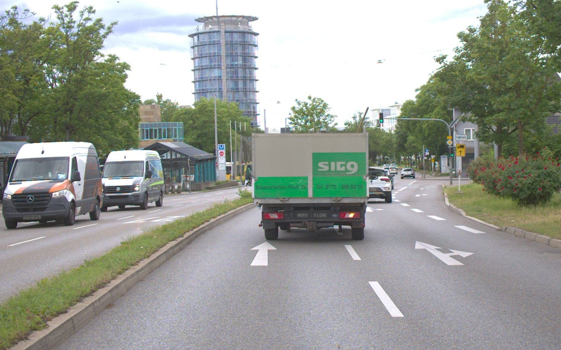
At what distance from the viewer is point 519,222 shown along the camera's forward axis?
999 inches

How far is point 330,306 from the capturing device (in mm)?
10907

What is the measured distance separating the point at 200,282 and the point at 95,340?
4370 millimetres

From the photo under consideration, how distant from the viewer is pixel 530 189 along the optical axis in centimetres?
3017

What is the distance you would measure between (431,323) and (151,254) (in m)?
6.27

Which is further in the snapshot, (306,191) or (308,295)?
(306,191)

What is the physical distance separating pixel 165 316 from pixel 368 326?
6.91 feet

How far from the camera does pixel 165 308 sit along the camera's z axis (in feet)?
35.5

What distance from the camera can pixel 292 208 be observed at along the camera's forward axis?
753 inches

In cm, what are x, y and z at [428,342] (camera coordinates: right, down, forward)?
(127, 144, 880)

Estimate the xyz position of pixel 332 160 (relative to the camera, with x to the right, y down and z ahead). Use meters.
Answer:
(0.94, -0.26, 18.58)

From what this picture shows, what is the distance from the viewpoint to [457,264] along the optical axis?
15389mm

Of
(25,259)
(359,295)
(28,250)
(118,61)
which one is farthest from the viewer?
(118,61)

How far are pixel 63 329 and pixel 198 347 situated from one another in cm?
118

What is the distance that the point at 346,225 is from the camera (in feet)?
65.1

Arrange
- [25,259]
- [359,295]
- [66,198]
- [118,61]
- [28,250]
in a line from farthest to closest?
[118,61] → [66,198] → [28,250] → [25,259] → [359,295]

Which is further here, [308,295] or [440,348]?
[308,295]

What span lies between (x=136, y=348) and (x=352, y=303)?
3.36 m

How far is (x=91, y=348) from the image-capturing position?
841 centimetres

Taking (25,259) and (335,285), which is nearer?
(335,285)

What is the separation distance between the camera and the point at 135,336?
29.6ft

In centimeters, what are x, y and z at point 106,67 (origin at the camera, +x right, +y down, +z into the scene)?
(-1281, -785, 7507)

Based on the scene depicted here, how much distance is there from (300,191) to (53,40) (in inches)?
2452
